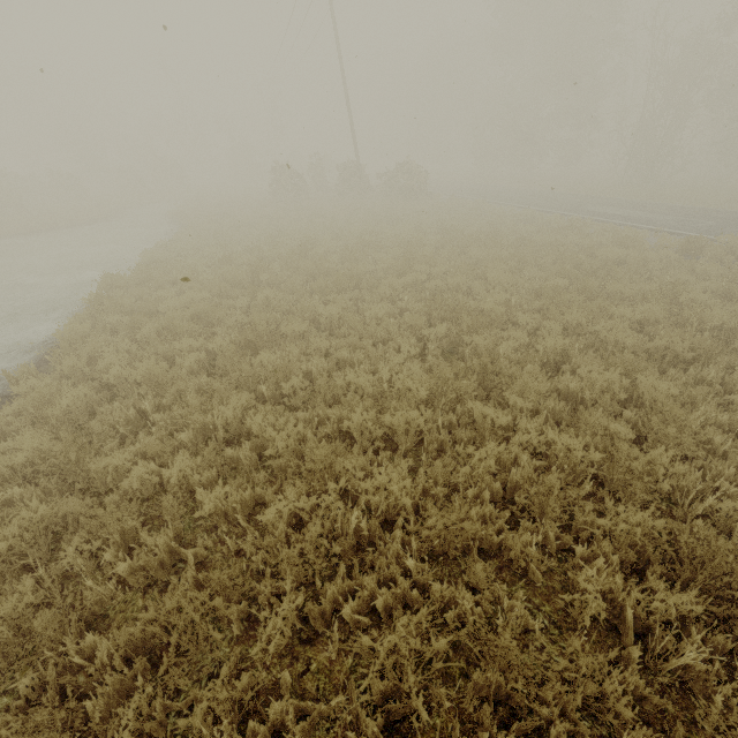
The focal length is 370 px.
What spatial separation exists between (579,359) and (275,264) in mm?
9457

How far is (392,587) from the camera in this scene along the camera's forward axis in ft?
11.1

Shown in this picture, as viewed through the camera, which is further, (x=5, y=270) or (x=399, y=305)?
(x=5, y=270)

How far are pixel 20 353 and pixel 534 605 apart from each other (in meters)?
10.6

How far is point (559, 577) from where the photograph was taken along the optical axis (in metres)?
3.45

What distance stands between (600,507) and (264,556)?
11.7 ft

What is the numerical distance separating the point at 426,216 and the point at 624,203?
38.5 ft

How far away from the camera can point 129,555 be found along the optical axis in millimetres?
3773

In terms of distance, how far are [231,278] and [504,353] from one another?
773 cm

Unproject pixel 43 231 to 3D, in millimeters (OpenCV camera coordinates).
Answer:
(-19215, -8128, 21766)

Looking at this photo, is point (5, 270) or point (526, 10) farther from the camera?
point (526, 10)

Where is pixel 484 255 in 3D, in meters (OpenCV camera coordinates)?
(3.71, -3.63, 11.80)

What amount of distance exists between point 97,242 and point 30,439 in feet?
62.3

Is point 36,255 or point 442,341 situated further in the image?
point 36,255

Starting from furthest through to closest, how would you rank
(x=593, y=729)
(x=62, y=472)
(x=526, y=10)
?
1. (x=526, y=10)
2. (x=62, y=472)
3. (x=593, y=729)

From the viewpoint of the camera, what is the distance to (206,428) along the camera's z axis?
521 centimetres

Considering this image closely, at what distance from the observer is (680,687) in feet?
8.95

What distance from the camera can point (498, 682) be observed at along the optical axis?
259cm

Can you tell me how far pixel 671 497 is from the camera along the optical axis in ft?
13.6

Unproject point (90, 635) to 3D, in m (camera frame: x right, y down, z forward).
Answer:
(-2.11, 2.02, 2.80)

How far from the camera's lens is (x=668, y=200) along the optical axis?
883 inches

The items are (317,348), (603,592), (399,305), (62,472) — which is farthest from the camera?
(399,305)
